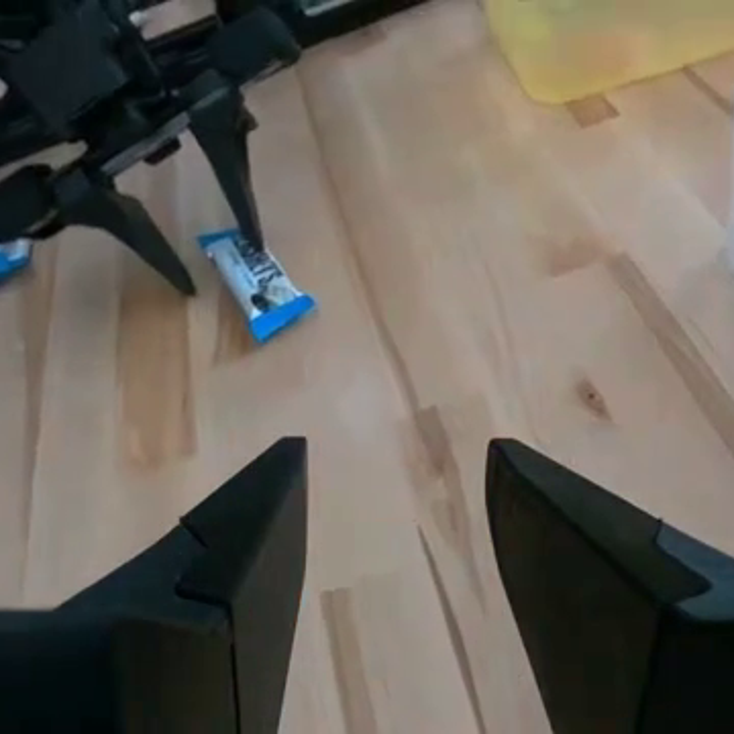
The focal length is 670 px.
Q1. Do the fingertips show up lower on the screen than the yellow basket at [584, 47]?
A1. yes

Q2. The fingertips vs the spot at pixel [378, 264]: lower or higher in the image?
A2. lower

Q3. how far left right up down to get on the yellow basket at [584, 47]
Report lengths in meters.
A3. 0.12 m to the right, then 0.09 m up

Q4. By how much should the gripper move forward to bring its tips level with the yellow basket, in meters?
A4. approximately 0.30 m

